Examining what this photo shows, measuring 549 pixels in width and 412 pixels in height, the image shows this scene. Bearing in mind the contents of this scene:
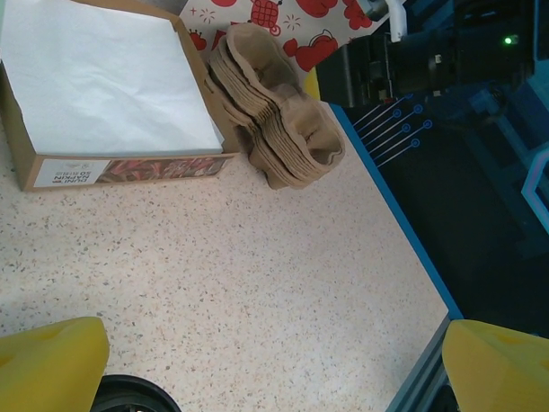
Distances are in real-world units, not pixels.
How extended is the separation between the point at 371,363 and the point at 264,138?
13.02 inches

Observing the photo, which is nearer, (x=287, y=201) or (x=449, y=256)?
(x=287, y=201)

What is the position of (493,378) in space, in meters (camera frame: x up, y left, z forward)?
(-0.036, -0.046, 0.074)

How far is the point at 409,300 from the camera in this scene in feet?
1.97

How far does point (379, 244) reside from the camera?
624 millimetres

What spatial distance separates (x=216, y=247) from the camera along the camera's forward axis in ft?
1.29

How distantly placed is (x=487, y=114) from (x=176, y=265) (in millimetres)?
604

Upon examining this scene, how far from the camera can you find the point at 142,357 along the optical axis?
0.29 metres

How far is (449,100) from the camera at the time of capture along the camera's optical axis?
668mm

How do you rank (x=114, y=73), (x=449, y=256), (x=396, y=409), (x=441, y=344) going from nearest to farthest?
(x=114, y=73), (x=396, y=409), (x=441, y=344), (x=449, y=256)

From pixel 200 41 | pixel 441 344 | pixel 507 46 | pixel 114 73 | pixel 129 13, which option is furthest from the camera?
pixel 441 344

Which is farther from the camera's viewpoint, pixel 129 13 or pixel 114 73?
pixel 129 13

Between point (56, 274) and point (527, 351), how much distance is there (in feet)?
1.01

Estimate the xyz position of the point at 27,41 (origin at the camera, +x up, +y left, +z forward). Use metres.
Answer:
(0.154, 0.232, 0.323)

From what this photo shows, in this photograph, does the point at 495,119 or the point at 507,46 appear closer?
the point at 507,46

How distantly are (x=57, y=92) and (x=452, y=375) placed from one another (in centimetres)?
37.2

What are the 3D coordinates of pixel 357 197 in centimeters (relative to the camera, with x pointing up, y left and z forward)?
(1.6, -15.3, 64.9)

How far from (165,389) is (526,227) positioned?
648mm

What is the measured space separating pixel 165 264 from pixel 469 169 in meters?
0.59

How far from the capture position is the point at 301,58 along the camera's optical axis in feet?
1.64

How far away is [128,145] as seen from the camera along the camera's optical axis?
13.62 inches

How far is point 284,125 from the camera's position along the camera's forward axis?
1.365 ft

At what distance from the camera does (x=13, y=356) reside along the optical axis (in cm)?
6.8
